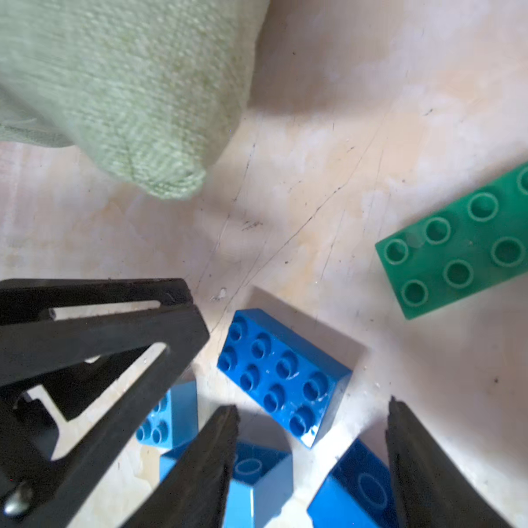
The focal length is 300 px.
L/R of the green lego seen at (517,224) w.r.t. gripper: right
the small blue lego seen at (285,372) distance along gripper axis (centimeters): 3.9
lateral correction for the small blue lego seen at (285,372): left
up/down move to align with the green lego seen at (517,224) (tool frame) (centimeters): 5.3 up
remaining TCP advance to the green lego seen at (517,224) (centimeters): 3.3
